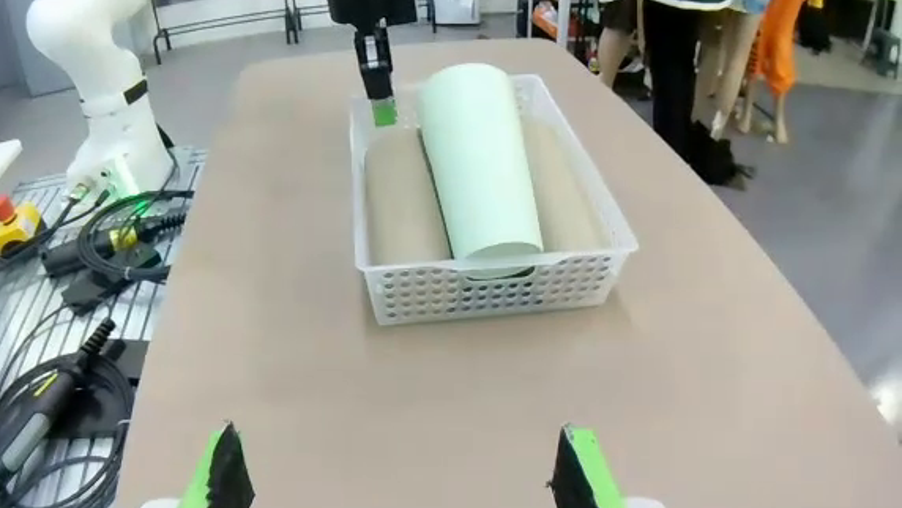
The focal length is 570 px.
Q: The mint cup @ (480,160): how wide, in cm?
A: roughly 7.6 cm
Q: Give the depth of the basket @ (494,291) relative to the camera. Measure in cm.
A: roughly 43.0 cm
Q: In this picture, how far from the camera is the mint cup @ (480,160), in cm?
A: roughly 42.0 cm
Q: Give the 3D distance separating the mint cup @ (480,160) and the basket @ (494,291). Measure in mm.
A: roughly 99 mm
